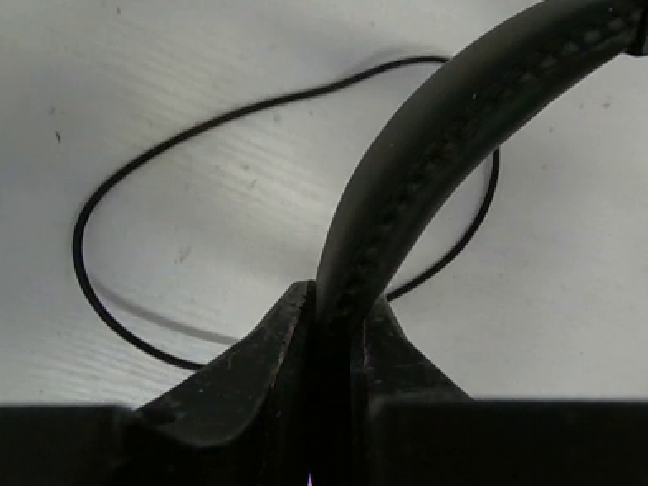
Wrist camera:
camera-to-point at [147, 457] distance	4 cm.
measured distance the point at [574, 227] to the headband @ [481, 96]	24 cm.
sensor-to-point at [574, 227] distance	31 cm.
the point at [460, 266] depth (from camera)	30 cm.
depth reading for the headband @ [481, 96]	10 cm.
